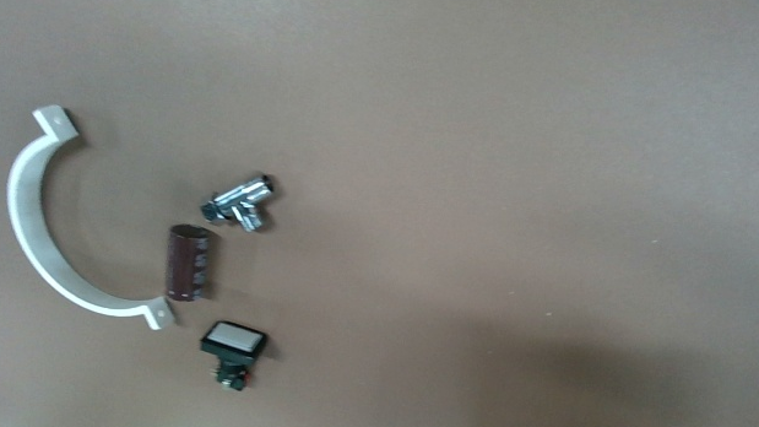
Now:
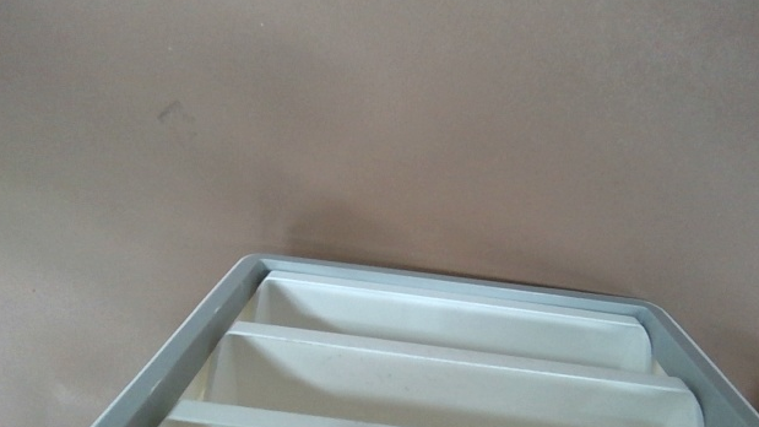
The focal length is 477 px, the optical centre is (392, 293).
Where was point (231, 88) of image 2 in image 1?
[446, 422]
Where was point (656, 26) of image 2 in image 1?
[738, 369]
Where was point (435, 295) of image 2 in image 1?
out of view
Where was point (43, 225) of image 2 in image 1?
out of view
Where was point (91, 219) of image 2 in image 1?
out of view
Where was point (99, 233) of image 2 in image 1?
out of view
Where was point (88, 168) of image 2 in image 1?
out of view
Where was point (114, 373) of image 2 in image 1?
out of view
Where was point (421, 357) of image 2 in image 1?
out of view
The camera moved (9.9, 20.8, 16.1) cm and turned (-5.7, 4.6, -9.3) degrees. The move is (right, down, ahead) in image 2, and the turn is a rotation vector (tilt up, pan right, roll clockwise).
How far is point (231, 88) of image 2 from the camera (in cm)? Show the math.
In image 1: (446, 422)
Lens distortion: small
Without the rotation = (446, 422) rotated by (5.7, -4.6, 9.3) degrees = (390, 376)
Disparity in y = 376 - 88 = 288 px
Pixels from centre = 376 - 293 = 83 px
Depth = (focal length * move down - pixels from centre * move ahead) / disparity = (477 * 20.8 - 83 * 16.1) / 288 = (9921.6 - 1336.3) / 288 = 8585.3 / 288 = 29.8 cm
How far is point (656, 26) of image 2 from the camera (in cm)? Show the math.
In image 1: (738, 369)
Lens distortion: small
Without the rotation = (738, 369) rotated by (5.7, -4.6, 9.3) degrees = (666, 367)
Disparity in y = 367 - 26 = 341 px
Pixels from centre = 367 - 293 = 74 px
Depth = (focal length * move down - pixels from centre * move ahead) / disparity = (477 * 20.8 - 74 * 16.1) / 341 = (9921.6 - 1191.4) / 341 = 8730.2 / 341 = 25.6 cm
